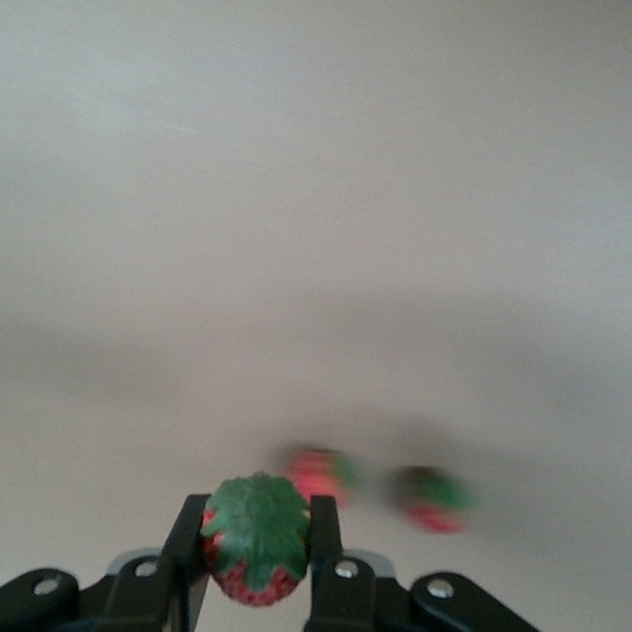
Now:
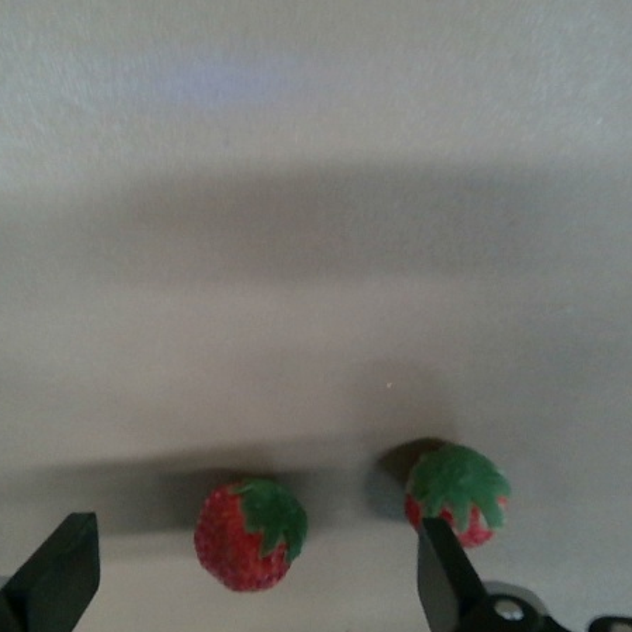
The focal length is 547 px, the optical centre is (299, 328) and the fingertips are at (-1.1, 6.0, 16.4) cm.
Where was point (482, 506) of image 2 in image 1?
[449, 507]
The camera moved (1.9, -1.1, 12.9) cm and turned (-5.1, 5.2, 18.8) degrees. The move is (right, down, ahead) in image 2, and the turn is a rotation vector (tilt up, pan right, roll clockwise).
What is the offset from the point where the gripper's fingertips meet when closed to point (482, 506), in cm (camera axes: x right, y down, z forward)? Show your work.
Same point in image 1: (449, 507)
Lens distortion: small
With the camera's turn undone = (449, 507) rotated by (5.1, -5.2, -18.8) degrees = (434, 405)
Shift in y = 405 - 506 = -101 px
Pixels from centre = 405 - 328 = 77 px
Depth = (focal length * move down - pixels from centre * move ahead) / shift = (547 * (-1.1) - 77 * 12.9) / (-101) = (-601.7 - 993.3) / (-101) = -1595 / (-101) = 15.8 cm
Right of the camera = (x - centre x) * depth / focal length = (482 - 299) * 15.8 / 547 = 5.3 cm
Down from the camera = (y - centre y) * depth / focal length = (506 - 328) * 15.8 / 547 = 5.1 cm
From the fingertips = (right, down, depth) - fingertips = (5.3, 5.1, 15.8) - (-1.1, 6.0, 16.4) = (6.4, -0.9, -0.6) cm
If I closed now, would that point be between the fingertips? no
